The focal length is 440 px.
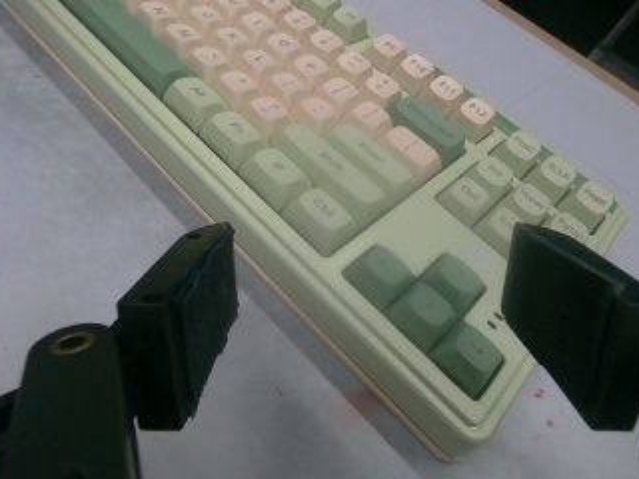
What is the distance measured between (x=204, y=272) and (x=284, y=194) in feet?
0.250

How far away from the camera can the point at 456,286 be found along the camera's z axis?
0.143m

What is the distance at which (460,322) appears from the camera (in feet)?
0.465

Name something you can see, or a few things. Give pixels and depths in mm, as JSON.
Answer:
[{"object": "arrow keys", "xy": [428, 300], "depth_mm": 138}]

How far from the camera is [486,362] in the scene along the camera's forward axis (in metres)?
0.129

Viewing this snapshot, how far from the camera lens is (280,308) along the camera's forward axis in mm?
156

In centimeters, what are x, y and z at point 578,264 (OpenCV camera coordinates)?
(4.5, 0.4, 7.4)

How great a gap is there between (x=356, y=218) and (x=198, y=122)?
2.77 inches

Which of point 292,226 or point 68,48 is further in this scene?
point 68,48

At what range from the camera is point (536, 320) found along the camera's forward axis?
0.086m

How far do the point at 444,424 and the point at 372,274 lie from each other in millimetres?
50

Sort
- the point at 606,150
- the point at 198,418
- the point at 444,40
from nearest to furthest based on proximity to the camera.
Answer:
the point at 198,418, the point at 606,150, the point at 444,40

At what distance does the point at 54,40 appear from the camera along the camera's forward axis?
0.191 metres

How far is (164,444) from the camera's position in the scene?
12.1 centimetres

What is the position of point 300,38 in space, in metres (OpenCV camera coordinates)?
(-0.009, -0.098, 0.212)

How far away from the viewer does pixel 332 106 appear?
0.626 ft

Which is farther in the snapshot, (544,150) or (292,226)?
(544,150)

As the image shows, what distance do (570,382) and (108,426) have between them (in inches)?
2.92
